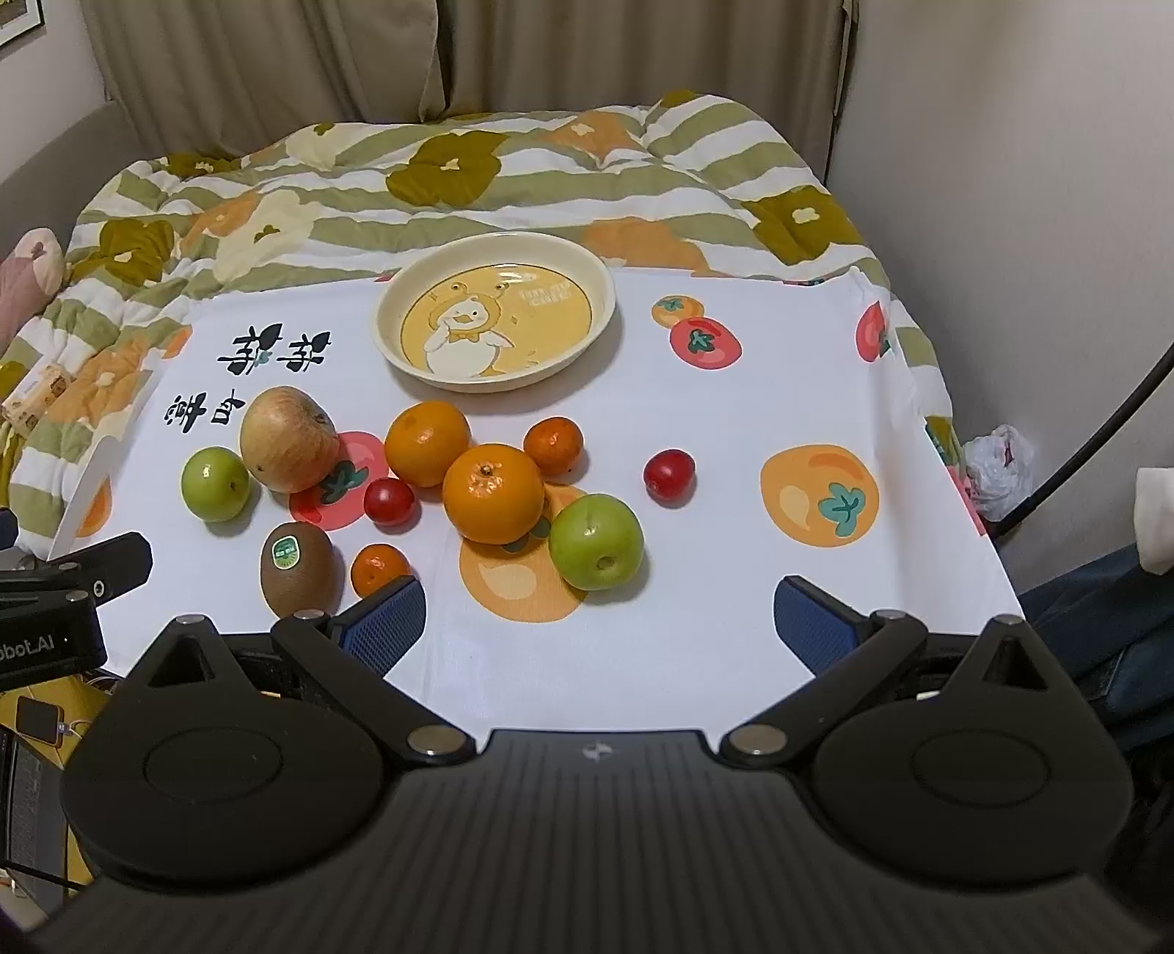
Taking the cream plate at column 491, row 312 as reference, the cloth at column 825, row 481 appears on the right side in the photo.
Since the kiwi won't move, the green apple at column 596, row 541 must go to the left in the image to meet it.
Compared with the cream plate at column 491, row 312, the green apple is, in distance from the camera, closer.
